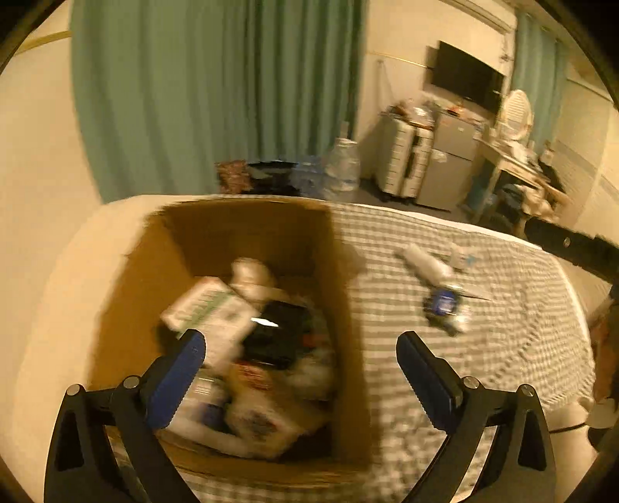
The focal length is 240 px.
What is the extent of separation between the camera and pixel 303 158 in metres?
1.636

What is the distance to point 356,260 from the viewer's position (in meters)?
0.397

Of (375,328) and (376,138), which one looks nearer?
(375,328)

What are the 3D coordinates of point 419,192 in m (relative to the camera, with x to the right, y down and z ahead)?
(0.897, -0.543, 1.564)

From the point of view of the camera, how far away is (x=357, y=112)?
151.7 centimetres

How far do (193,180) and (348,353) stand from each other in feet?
3.629

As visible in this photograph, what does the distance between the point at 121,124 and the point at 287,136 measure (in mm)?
1489

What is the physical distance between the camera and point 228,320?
0.221m

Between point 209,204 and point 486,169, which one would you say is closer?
point 209,204

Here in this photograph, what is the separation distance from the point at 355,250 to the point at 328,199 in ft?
3.963

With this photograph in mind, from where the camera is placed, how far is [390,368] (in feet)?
0.920

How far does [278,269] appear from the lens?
346mm

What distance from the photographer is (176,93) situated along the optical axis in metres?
0.689

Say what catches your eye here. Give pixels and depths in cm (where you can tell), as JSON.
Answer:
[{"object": "white bottle", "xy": [425, 265], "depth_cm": 36.6}, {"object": "white-and-green carton", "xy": [211, 309], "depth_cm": 22.6}, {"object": "wall screen", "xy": [468, 76]}, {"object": "blue packet", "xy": [444, 305], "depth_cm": 32.7}, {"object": "green-checked cloth", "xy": [483, 367], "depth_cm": 26.7}, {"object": "open cardboard box", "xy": [339, 279], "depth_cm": 20.4}]

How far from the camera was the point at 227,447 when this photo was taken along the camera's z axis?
16.7 centimetres

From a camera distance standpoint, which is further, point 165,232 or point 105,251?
point 105,251

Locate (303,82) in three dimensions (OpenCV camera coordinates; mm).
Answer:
(33, -1390, 1426)

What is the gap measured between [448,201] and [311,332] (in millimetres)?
1856
